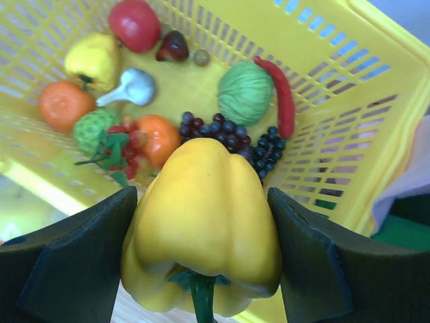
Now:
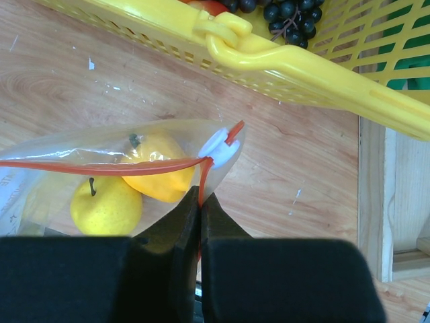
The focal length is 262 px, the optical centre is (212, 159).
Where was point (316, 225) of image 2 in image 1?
out of view
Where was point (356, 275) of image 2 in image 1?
on the gripper
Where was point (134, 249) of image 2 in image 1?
on the gripper
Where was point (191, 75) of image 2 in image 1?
hidden
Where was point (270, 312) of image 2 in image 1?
on the gripper
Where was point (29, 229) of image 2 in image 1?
out of view
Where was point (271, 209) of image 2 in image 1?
out of view
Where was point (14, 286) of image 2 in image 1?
on the gripper
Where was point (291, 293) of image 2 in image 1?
on the gripper
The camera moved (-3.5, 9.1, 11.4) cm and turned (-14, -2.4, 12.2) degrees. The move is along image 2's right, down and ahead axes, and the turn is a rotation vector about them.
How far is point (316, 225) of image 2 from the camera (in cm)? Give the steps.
Same point in image 1: out of view, so can't triangulate
Depth by eye ≈ 39.2 cm
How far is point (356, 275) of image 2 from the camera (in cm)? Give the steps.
Same point in image 1: it moves with the camera, so can't triangulate
Depth by eye ≈ 3.1 cm
